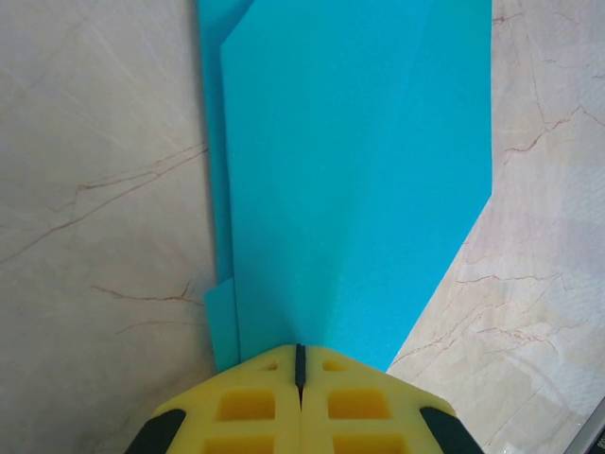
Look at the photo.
For this image, determine the depth of the paper at pixel (358, 189).
9.5 cm.
Camera-to-point (335, 33) range?
8.2 cm.
How far are point (191, 48) and the paper at pixel (358, 189) from each other?
5.1 cm.
Is distance camera to point (233, 208) smaller than 10 cm?
Yes.
What depth would a depth sensor at the camera report for point (298, 165)?
8.3 cm.
What's the 3D distance point (258, 352) to point (237, 56)?
6.3 cm.
What's the camera's distance to point (258, 352)?
8.5 cm.
